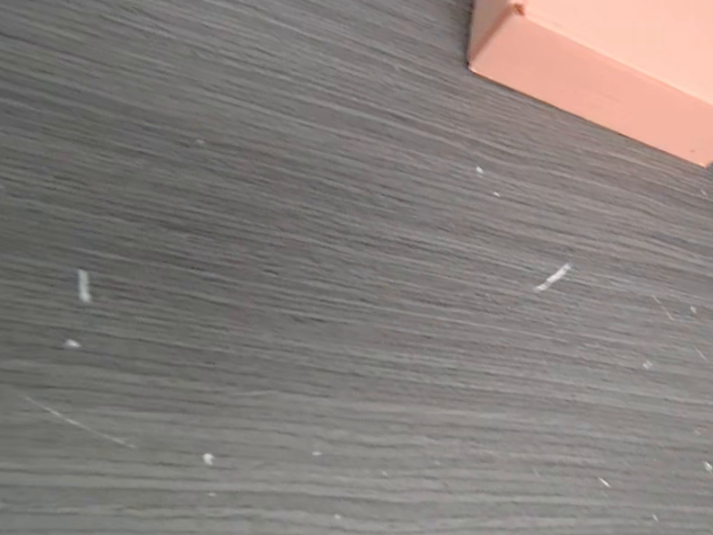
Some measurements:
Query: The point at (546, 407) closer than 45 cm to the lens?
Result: yes
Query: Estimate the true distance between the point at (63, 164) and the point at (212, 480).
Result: distance from the point at (63, 164) to the point at (212, 480) is roughly 11.3 cm
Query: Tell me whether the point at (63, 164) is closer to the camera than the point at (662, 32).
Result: yes
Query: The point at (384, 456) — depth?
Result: The camera sees the point at (384, 456) at a depth of 22.7 cm.
